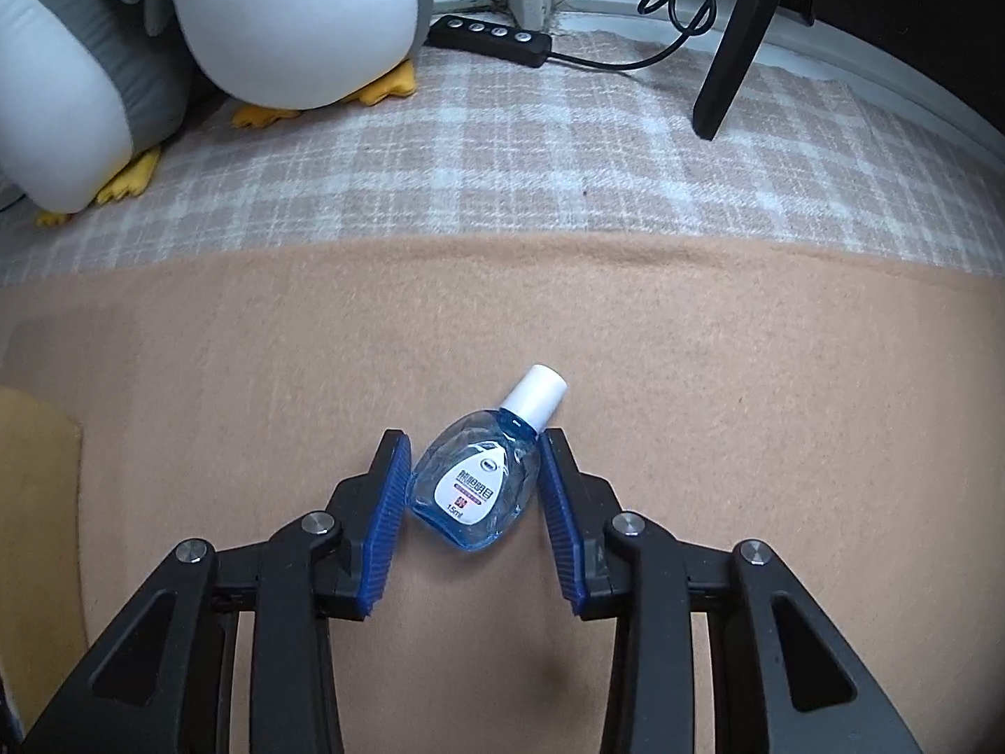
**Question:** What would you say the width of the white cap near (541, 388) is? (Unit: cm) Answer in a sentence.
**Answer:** The white cap near (541, 388) measures 1.3 cm across.

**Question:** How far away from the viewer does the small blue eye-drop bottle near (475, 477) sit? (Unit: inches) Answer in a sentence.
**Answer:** The small blue eye-drop bottle near (475, 477) is at a depth of 4.2 in.

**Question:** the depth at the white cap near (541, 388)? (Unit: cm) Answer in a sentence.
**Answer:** Seen from the camera, the white cap near (541, 388) lies at a depth of 12.5 cm.

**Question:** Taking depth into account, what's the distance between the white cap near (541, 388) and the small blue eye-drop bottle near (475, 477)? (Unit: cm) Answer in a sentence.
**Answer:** The white cap near (541, 388) and the small blue eye-drop bottle near (475, 477) sit about 3.4 cm from each other.

